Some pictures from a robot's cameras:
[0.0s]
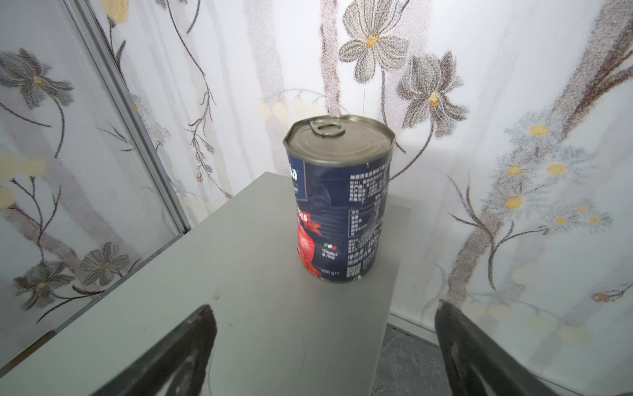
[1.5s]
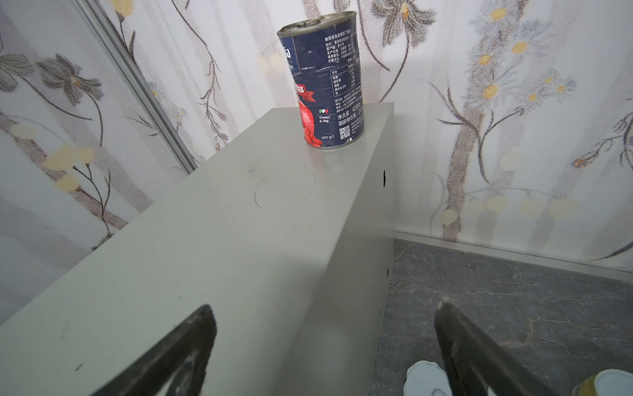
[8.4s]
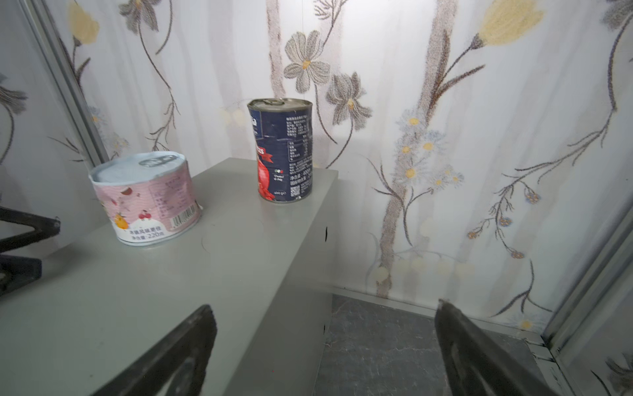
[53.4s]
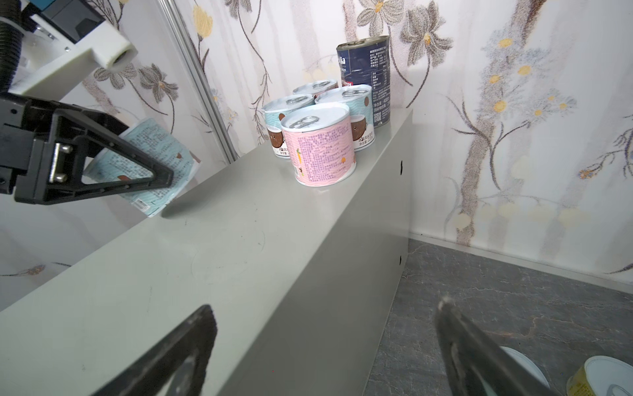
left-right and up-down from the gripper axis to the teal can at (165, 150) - Left: 16 cm and up: 2 cm.
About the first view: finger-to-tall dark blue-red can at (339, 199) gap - 6 cm.
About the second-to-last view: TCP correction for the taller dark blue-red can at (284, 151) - Left: 4 cm and up: 1 cm.
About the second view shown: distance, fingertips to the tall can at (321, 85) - 18 cm.
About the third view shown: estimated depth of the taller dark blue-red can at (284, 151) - 25 cm.
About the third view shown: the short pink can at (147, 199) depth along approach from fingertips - 11 cm.
